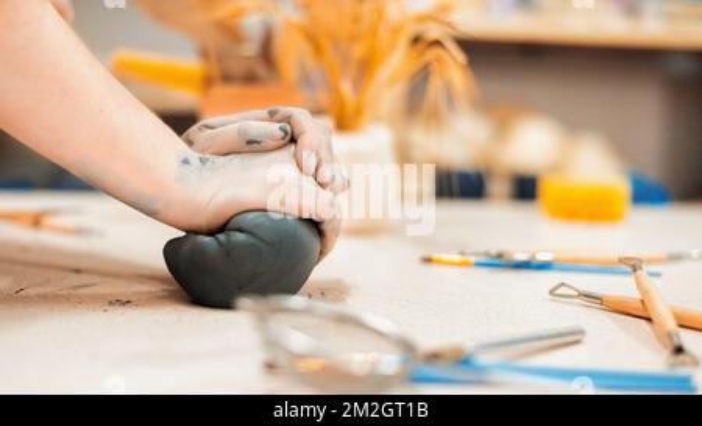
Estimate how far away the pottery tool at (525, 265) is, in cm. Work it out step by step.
Opposite edges: (420, 257), (631, 271)
Physical span across the view ~ 16.7 cm
Span in pixels = sqrt((631 - 420)**2 + (271 - 257)**2) = 211 px
Focal length ~ 730 px
Depth = focal length * physical span / span in pixels = 730 * 16.7 / 211 = 57.8 cm
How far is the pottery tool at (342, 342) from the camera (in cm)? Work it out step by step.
Opposite edges: (236, 306), (424, 359)
Physical span across the view ~ 7.9 cm
Span in pixels = sqrt((424 - 236)**2 + (359 - 306)**2) = 195 px
Depth = focal length * physical span / span in pixels = 730 * 7.9 / 195 = 29.6 cm
